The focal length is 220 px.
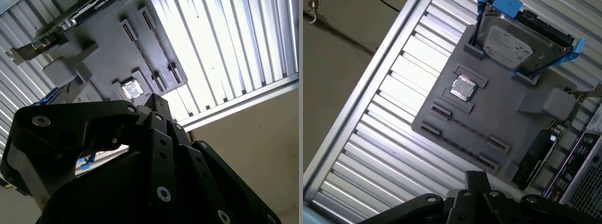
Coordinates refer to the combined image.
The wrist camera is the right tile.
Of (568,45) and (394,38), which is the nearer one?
(568,45)

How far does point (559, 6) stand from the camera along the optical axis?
36.8 centimetres

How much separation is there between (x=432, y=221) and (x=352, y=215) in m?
0.352

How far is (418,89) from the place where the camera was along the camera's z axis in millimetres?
378

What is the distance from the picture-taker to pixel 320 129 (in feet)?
3.761

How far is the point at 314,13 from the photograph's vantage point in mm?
1114

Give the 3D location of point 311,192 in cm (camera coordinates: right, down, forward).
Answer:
(-24.5, 14.0, 38.6)

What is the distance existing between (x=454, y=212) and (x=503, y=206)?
0.92 inches

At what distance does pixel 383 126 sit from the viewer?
381 mm

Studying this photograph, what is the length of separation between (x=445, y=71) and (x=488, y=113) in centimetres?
10.2

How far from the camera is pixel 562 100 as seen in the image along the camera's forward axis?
23.1 cm

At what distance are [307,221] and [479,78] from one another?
349mm

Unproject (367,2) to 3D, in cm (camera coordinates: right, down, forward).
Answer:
(-43.3, -55.8, 111.3)

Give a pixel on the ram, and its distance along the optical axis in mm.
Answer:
(464,127), 369 mm

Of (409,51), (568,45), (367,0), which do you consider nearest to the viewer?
(568,45)

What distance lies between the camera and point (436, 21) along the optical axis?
37.6 cm

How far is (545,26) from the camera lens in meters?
0.218

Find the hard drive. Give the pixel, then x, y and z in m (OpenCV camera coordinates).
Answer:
(515, 44), at (0.077, -0.082, 0.263)

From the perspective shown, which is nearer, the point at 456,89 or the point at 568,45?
the point at 568,45
